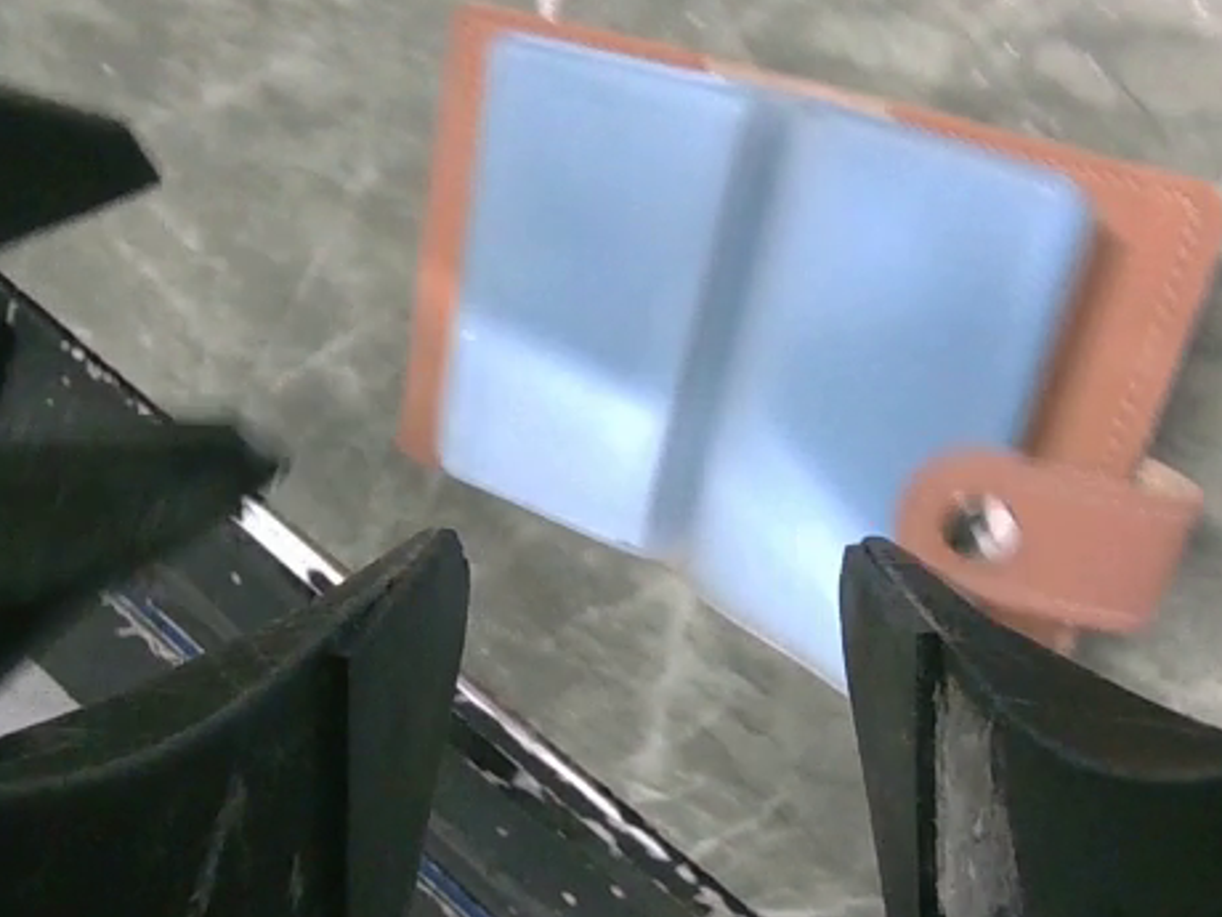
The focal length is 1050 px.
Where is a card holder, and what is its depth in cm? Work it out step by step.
Location: (745, 322)
Endpoints: (740, 619), (869, 98)
Size in pixels = sqrt((869 - 740)^2 + (619 - 98)^2) = 537 px
Physical size: about 10.2 cm
Distance = focal length * physical size / size in pixels = 1050 * 10.2 / 537 = 19.9 cm
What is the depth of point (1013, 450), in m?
0.165
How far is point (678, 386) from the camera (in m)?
0.203
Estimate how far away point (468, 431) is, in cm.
22.9
